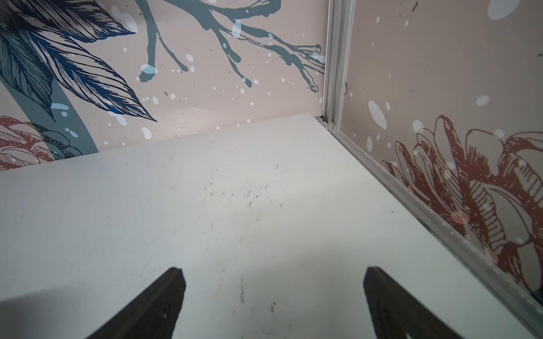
### Range to point (418, 20)? Report lengths in millimetres. Number only.
257

### Tell me the distance between the camera and point (191, 165). Report lengths in millimetres. Number only.
362

### depth check: point (390, 209) beyond point (150, 64)?
no

### Can you tell me which is farther away, point (375, 306) or point (348, 303)?
point (348, 303)

### Tell me the distance between the camera and point (78, 165). Report lengths in millimetres. Number only.
388

